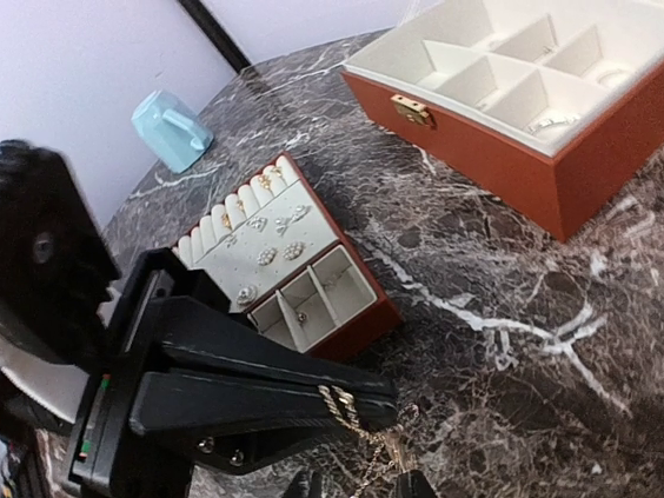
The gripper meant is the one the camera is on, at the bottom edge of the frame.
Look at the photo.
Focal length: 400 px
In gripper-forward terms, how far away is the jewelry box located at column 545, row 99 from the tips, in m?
0.210 m more.
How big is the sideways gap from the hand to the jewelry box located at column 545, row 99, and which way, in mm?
About 129 mm right, I think.
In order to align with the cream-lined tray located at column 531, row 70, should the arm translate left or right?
Right.
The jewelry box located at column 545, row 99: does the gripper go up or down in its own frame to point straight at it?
For pointing at the jewelry box located at column 545, row 99, the required vertical shift in gripper coordinates is up.
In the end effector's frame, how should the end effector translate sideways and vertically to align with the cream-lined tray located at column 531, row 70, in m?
Move the gripper 0.114 m right and 0.118 m up.
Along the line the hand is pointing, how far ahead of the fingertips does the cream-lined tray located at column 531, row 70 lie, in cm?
About 20.3 cm, forward only.
